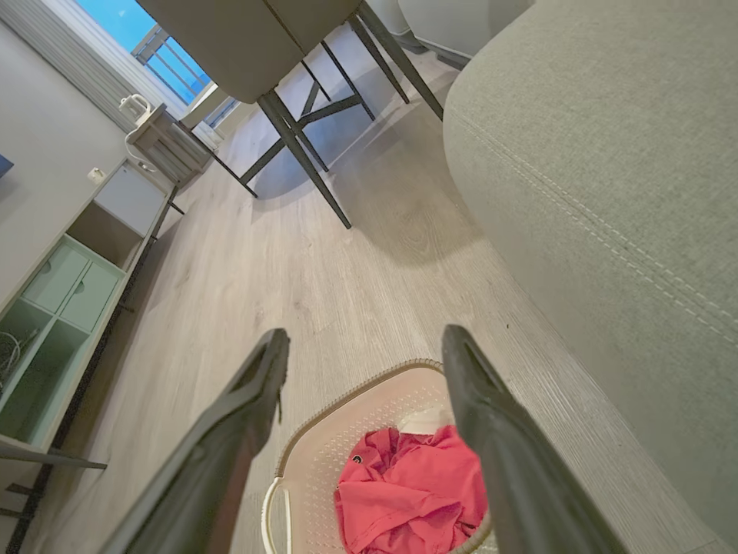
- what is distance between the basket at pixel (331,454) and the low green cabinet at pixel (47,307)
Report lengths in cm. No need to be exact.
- Around 154 cm.
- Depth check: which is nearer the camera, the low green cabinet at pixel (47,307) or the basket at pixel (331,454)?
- The basket.
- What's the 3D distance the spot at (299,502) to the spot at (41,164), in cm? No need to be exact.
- Around 297 cm.
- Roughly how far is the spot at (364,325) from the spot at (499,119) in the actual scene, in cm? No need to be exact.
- Around 55 cm.
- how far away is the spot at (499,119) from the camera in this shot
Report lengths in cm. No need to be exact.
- Around 36 cm.
